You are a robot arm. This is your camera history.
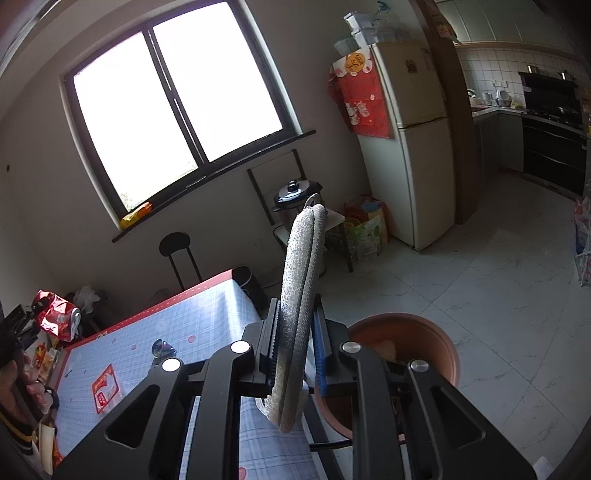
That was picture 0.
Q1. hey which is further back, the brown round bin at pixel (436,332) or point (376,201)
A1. point (376,201)

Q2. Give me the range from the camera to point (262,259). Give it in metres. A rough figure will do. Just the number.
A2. 1.7

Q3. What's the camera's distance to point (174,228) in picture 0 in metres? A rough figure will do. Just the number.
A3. 1.4

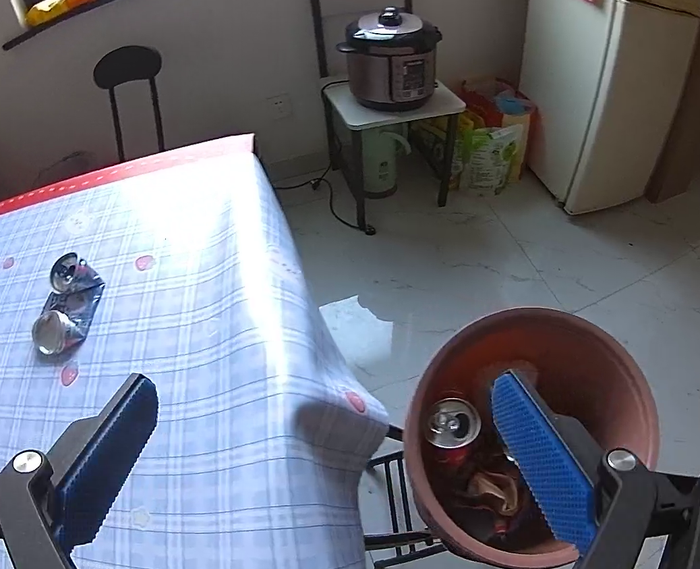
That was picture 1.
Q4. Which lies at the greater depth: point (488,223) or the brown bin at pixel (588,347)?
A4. point (488,223)

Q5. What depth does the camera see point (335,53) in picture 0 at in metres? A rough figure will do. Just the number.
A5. 1.2

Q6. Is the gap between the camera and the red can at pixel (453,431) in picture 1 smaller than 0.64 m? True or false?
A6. True

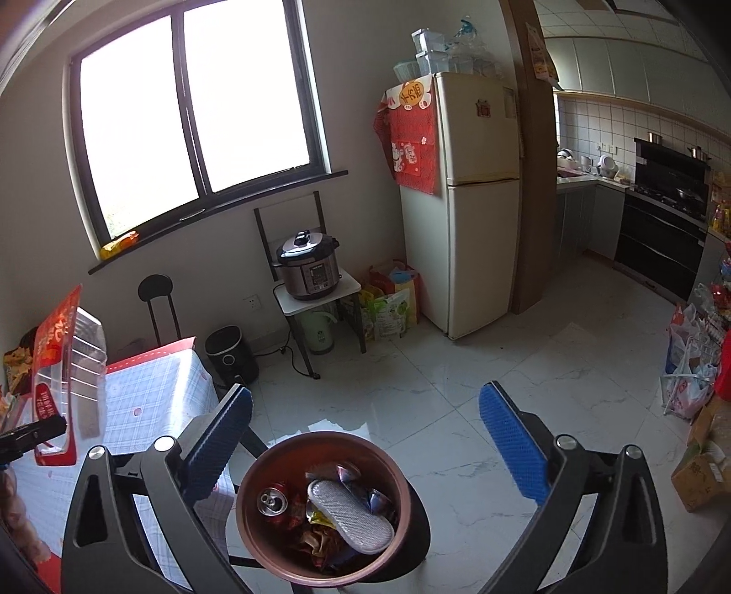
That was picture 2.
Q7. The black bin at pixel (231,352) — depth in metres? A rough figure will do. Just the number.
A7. 1.3

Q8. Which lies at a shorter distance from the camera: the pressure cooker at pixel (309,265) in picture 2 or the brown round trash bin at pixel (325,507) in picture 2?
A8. brown round trash bin

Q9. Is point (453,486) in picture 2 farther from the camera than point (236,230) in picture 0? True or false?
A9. False

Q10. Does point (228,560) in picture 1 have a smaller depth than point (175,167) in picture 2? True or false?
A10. True

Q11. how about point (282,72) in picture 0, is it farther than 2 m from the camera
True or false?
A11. False

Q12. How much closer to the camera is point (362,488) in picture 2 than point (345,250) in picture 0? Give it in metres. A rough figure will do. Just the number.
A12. 1.1

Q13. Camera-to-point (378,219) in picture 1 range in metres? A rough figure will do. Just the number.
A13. 1.5

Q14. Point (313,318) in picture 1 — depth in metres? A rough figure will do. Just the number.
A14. 0.4

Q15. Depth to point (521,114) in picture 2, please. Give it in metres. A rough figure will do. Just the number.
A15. 1.0

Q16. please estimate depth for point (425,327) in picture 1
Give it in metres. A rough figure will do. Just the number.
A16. 1.2

